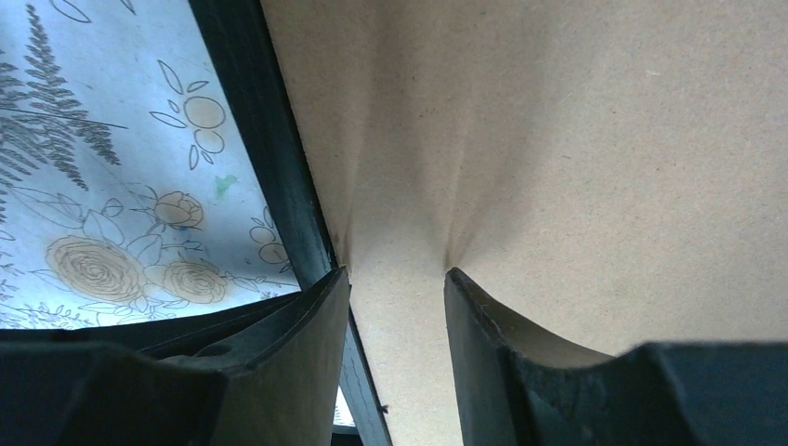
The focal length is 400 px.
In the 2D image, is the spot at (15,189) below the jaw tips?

No.

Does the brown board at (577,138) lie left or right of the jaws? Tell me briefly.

Relative to my fingers, the brown board at (577,138) is on my right.

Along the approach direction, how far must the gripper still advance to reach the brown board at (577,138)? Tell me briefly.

Looking down the gripper's axis, the fingertips are behind the brown board at (577,138) by 1.6cm.

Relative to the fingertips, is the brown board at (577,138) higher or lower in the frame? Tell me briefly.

In the frame, the brown board at (577,138) appears higher than the fingertips.

